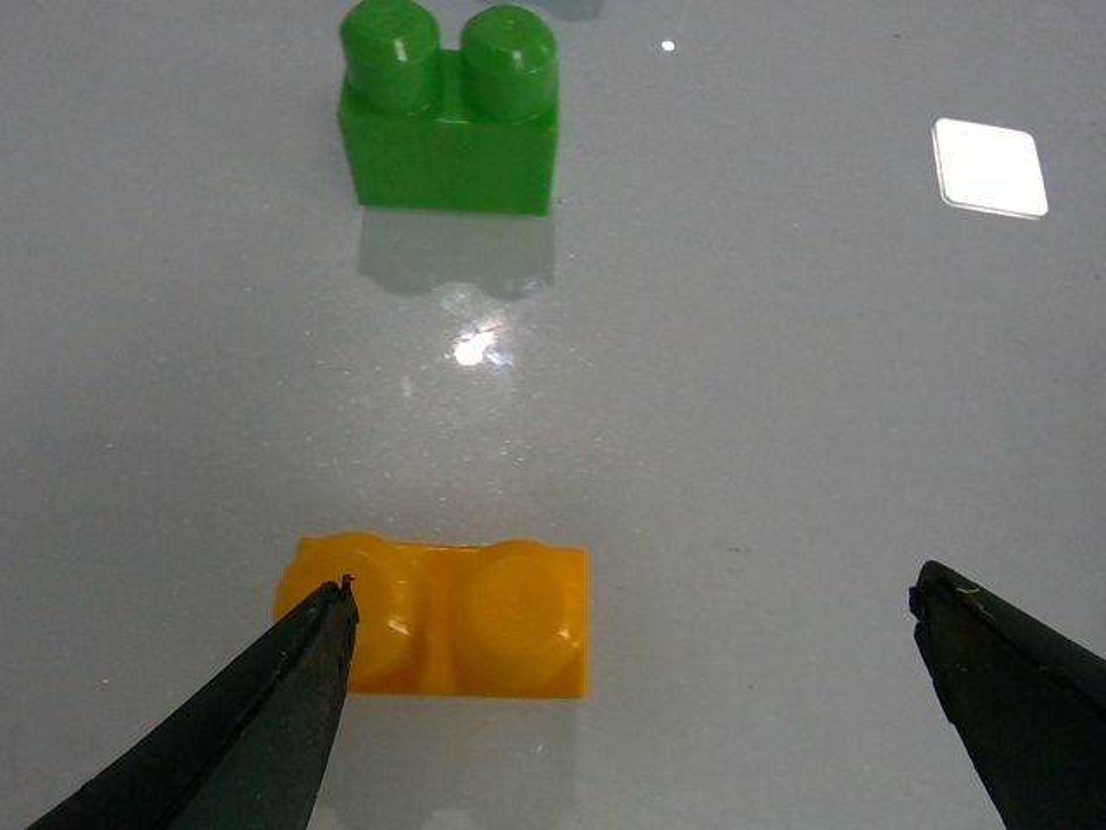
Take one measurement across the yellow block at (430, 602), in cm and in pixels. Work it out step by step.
Physical size ~ 2.9 cm
Edge pixels: (428, 696), (432, 545)
Size in the image = sqrt((432 - 428)**2 + (696 - 545)**2) = 151 px
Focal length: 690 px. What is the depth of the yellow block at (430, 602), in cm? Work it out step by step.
Depth = focal length * physical size / size in the image = 690 * 2.9 / 151 = 13.3 cm
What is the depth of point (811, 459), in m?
0.214
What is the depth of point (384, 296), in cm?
22.0
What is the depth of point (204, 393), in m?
0.203
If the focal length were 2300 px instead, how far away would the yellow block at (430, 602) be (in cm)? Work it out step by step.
Depth = focal length * physical size / size in the image = 2300 * 2.9 / 151 = 44.2 cm
